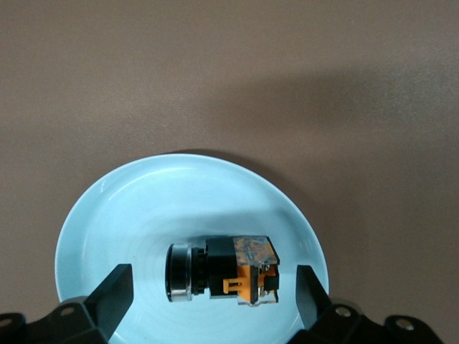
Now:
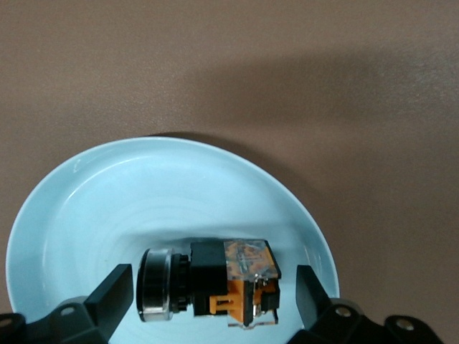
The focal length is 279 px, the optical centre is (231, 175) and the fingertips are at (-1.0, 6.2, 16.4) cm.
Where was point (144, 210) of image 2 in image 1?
[167, 212]
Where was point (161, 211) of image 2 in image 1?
[182, 213]
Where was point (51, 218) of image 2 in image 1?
[91, 222]
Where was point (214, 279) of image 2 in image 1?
[227, 265]
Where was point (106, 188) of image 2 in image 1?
[135, 195]
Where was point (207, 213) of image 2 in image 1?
[219, 215]
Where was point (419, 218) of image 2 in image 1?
[393, 216]
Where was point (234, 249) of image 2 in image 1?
[241, 243]
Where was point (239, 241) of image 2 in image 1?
[245, 237]
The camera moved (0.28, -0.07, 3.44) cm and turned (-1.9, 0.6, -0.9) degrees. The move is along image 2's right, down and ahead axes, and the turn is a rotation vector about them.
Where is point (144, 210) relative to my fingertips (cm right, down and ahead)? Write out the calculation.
In image 1: (167, 212)
Lens distortion: small
Without the rotation = (167, 212) rotated by (1.9, -0.6, 0.9) degrees = (164, 202)
Disparity in x = 164 - 144 = 20 px
Pixels from centre = 164 - 231 = -67 px
Depth = (focal length · move right - pixels from centre · move ahead) / disparity = (279 · 0.28 - (-67) · 3.44) / 20 = (78.12 - (-230.48)) / 20 = 308.6 / 20 = 15.4 cm
Right of the camera = (x - centre x) · depth / focal length = (144 - 231) · 15.4 / 279 = -4.8 cm
Down from the camera = (y - centre y) · depth / focal length = (210 - 175) · 15.4 / 279 = 1.9 cm
Offset = (right, down, depth) - fingertips = (-4.8, 1.9, 15.4) - (-1.0, 6.2, 16.4) = (-3.8, -4.3, -1.0) cm
Between the fingers? no
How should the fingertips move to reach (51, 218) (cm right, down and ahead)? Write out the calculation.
In image 1: (91, 222)
Lens distortion: small
Without the rotation = (91, 222) rotated by (1.9, -0.6, 0.9) degrees = (87, 211)
Disparity in x = 87 - 51 = 36 px
Pixels from centre = 87 - 231 = -144 px
Depth = (focal length · move right - pixels from centre · move ahead) / disparity = (279 · 0.28 - (-144) · 3.44) / 36 = (78.12 - (-495.36)) / 36 = 573.48 / 36 = 15.9 cm
Right of the camera ≈ -10.4 cm
Down from the camera ≈ 2.5 cm
Offset = (right, down, depth) - fingertips = (-10.4, 2.5, 15.9) - (-1.0, 6.2, 16.4) = (-9.4, -3.7, -0.5) cm
Between the fingers? no
